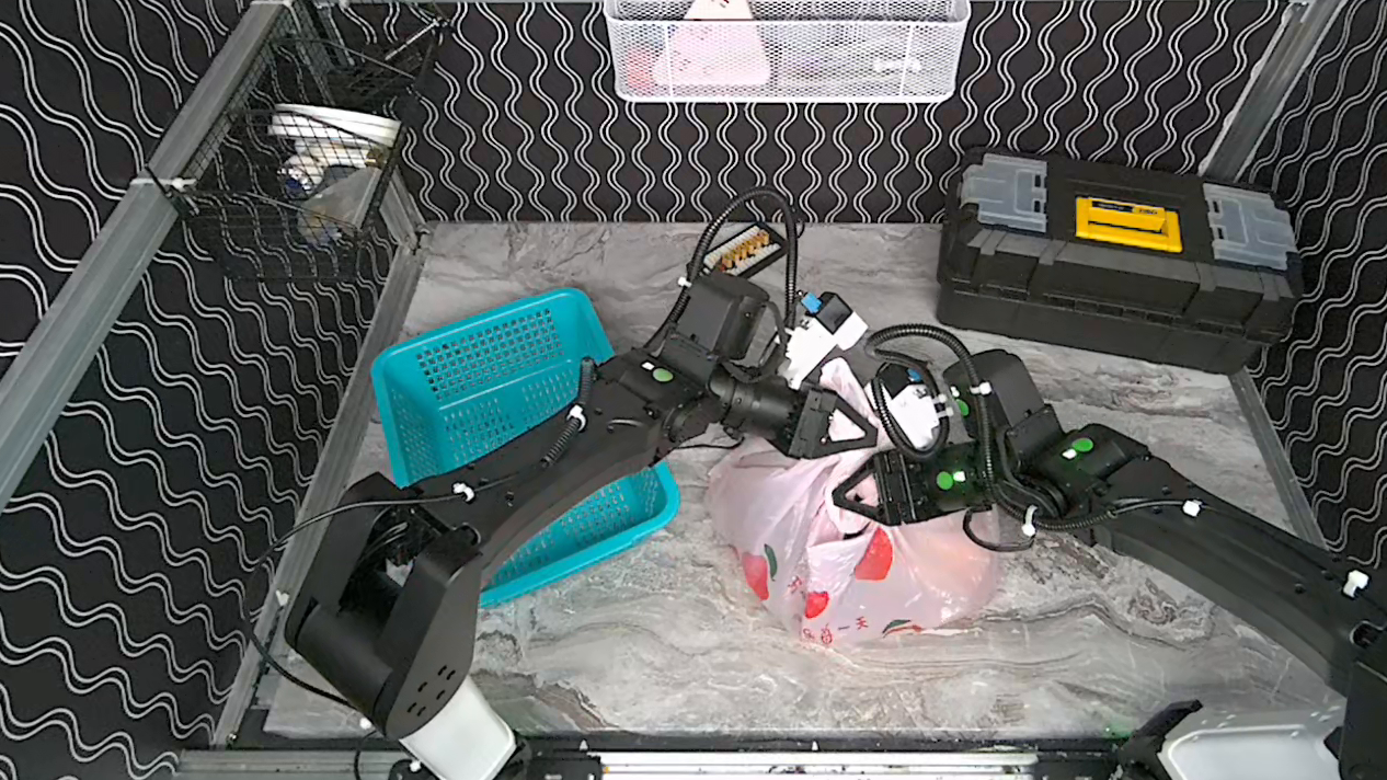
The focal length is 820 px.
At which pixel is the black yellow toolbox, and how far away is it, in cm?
(1219, 257), 95.2 cm
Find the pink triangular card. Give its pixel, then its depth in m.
(692, 54), 0.889 m
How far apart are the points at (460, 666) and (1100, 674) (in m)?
0.652
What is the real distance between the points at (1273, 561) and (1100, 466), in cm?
13.1
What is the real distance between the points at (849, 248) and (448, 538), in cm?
84.6
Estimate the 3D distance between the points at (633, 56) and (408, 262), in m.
0.581
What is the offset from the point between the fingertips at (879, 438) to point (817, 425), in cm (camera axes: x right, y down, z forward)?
-6.0, -1.8, -3.9
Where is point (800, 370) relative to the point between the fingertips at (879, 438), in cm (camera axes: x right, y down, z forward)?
-7.6, -6.6, -3.9
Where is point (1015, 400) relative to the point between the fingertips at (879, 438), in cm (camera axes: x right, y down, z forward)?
9.3, -4.7, -10.7
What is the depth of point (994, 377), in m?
0.646
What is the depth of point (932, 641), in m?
0.858
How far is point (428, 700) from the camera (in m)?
0.475
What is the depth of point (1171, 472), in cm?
58.1
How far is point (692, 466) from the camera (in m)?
0.983
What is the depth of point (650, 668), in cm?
84.0
